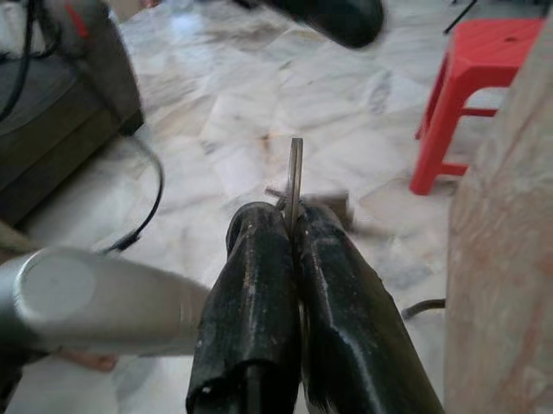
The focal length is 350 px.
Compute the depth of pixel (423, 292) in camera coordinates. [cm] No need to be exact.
I'd say 92 centimeters.
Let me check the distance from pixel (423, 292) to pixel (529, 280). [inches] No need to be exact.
Looks like 23 inches.
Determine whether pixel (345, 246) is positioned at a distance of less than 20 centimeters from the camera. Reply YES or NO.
YES
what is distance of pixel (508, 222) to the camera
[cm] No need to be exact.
45 centimeters from the camera.
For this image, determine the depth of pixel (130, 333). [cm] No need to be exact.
About 29 centimeters from the camera.
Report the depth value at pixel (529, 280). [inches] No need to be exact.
Maybe 14 inches.
